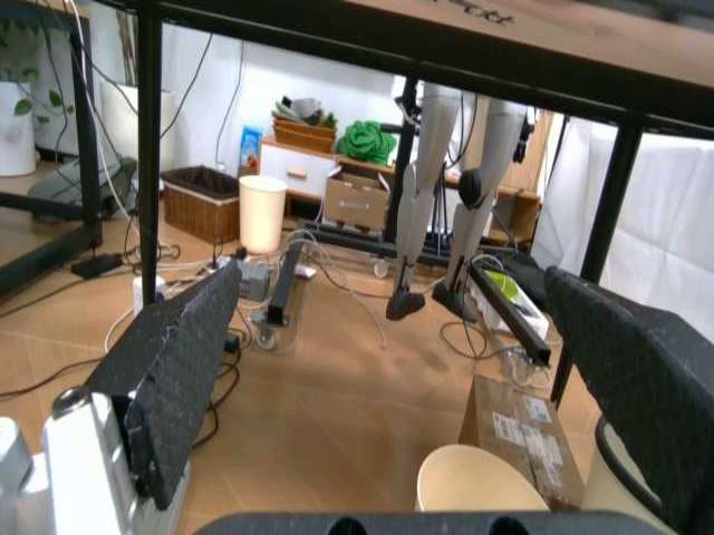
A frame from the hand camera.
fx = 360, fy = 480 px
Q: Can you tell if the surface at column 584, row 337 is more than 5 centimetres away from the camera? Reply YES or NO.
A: YES.
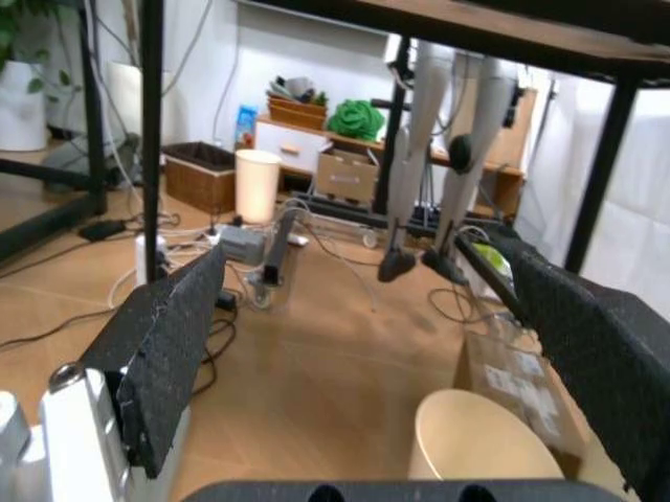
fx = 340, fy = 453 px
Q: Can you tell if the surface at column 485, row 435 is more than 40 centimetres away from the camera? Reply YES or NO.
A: YES.
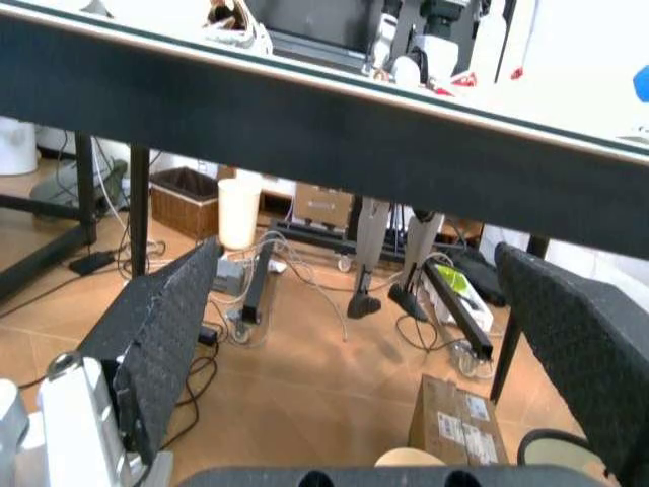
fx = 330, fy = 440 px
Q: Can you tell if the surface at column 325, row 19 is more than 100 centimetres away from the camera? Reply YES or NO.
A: YES.
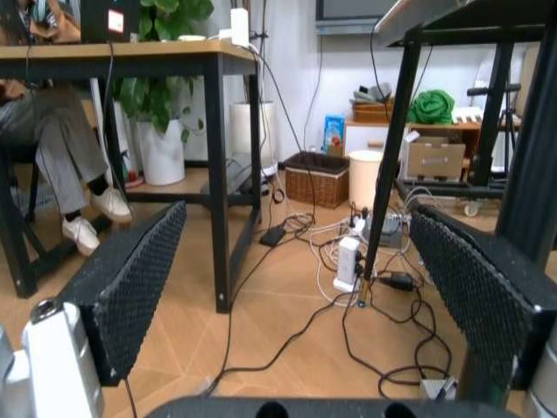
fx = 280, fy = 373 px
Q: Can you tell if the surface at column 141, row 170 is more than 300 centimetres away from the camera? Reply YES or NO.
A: NO.
